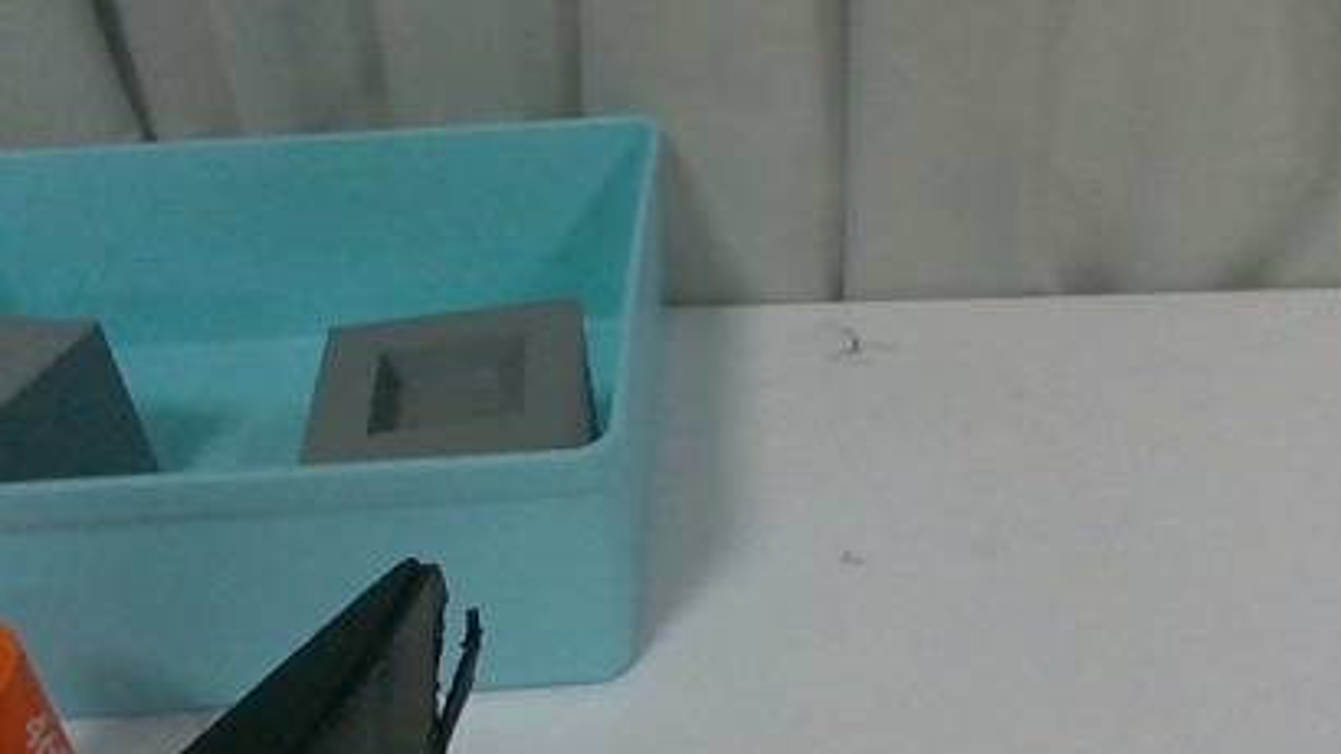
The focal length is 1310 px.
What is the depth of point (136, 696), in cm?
41.5
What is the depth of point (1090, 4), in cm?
54.6
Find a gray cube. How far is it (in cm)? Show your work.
Pixel: (490, 378)
Edges: (317, 392), (589, 371)
Span in pixels = sqrt((589 - 317)^2 + (392 - 371)^2) = 273 px
Physical span ≈ 8.9 cm
Distance = focal length * physical span / span in pixels = 1310 * 8.9 / 273 = 42.7 cm
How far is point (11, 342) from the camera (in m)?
0.457
